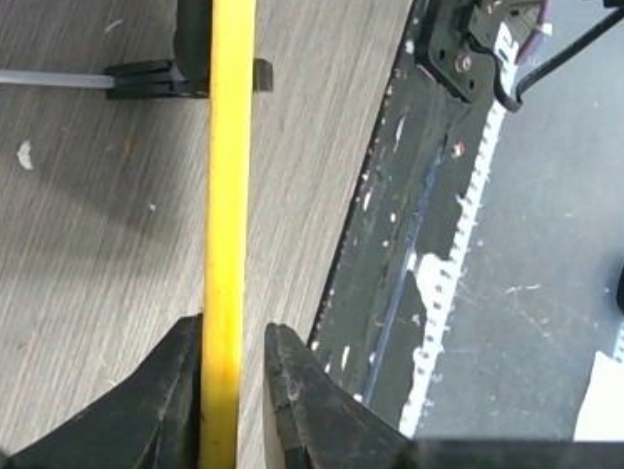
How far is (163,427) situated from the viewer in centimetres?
8.6

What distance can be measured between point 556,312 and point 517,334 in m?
0.070

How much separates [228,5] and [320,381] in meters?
0.057

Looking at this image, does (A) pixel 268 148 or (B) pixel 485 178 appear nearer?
(A) pixel 268 148

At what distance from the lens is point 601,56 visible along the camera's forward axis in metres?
0.653

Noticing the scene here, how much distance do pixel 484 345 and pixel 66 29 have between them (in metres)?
0.392

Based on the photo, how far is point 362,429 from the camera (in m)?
0.088

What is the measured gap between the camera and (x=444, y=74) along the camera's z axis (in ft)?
1.496

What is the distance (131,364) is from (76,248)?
60 mm

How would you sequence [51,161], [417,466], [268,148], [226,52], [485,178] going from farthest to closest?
[485,178] > [268,148] > [51,161] > [226,52] > [417,466]

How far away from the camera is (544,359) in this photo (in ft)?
2.090

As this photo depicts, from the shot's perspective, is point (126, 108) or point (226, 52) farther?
point (126, 108)

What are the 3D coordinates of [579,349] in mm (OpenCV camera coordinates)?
(245, 106, 690)

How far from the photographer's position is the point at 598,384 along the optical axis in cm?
73.6

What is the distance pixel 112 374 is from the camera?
304 millimetres

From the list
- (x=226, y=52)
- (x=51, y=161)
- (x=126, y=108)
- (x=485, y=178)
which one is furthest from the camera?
(x=485, y=178)

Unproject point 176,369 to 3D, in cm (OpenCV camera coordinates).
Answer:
(-2.1, 2.1, 10.9)

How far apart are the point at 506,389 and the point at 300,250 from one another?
27.8 centimetres

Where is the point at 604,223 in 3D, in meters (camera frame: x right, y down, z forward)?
(0.271, -0.010, 0.702)

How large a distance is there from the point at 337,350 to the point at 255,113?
15.0cm

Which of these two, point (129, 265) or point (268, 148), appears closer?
point (129, 265)

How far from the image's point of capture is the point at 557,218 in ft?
2.046

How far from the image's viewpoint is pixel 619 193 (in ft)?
2.371
